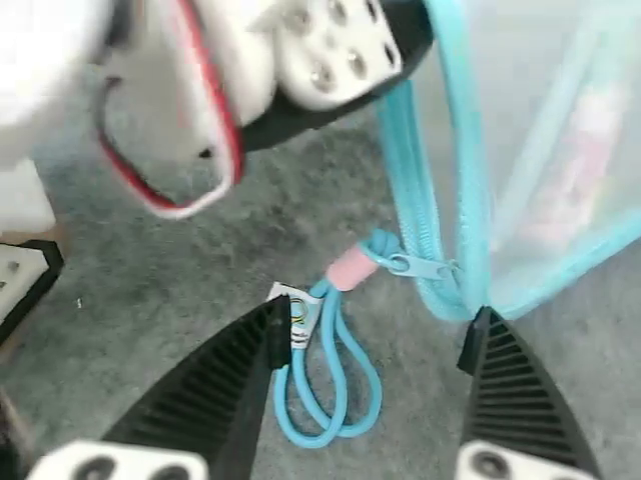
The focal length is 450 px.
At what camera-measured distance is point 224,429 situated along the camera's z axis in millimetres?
85

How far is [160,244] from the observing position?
0.704ft

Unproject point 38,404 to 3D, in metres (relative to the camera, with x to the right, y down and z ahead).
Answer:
(-0.134, 0.075, 0.207)

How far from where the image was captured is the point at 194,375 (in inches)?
3.82

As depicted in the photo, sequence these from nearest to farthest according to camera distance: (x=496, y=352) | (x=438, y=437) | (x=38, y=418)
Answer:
(x=496, y=352), (x=38, y=418), (x=438, y=437)

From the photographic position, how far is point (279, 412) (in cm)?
22.5

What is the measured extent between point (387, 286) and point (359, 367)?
44mm

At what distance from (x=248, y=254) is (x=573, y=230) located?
0.179 metres

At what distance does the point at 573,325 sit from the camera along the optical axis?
0.824ft

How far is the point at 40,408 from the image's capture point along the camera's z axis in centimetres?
20.7

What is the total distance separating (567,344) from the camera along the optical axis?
0.823 feet

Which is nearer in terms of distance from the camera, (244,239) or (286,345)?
(286,345)

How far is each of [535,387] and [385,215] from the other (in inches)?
5.64

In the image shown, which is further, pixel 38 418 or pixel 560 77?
pixel 560 77

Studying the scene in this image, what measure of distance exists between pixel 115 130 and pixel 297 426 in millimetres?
168

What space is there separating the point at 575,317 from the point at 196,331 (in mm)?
203

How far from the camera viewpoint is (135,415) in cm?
8.5

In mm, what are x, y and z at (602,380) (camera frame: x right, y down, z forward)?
(153, 79, 255)

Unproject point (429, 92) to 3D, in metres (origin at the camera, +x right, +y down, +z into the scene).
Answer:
(0.050, -0.075, 0.230)

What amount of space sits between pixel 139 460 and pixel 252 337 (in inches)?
1.70

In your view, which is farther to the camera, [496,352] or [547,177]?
[547,177]

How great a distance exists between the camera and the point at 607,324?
0.836 feet

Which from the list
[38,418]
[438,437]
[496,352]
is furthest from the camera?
[438,437]
